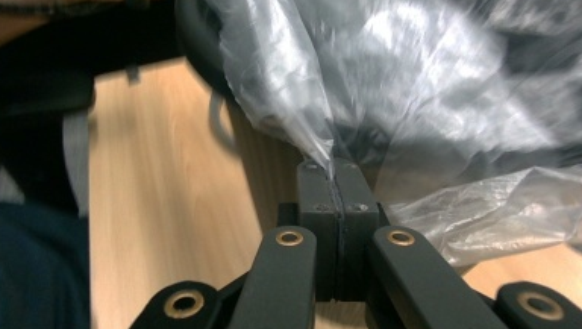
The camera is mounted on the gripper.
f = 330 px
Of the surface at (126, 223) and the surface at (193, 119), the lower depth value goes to the surface at (126, 223).
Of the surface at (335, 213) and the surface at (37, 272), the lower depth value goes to the surface at (335, 213).
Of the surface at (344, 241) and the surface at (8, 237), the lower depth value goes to the surface at (344, 241).
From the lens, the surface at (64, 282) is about 34.0 cm away.
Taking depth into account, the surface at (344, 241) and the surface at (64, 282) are 37.1 cm apart.
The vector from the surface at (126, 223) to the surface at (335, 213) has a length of 37.3 cm.
